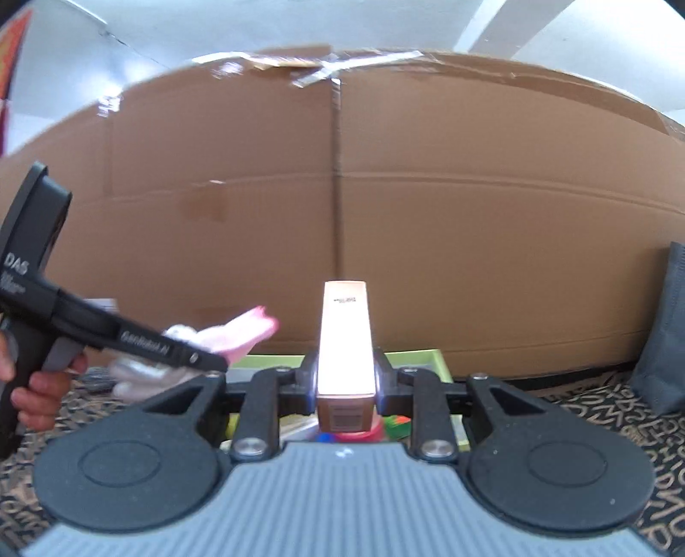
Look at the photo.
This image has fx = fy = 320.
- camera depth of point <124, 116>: 0.345 m
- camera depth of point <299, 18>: 1.180 m
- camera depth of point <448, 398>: 0.085 m
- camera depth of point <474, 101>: 0.338 m
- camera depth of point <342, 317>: 0.133 m
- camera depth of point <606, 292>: 0.391 m
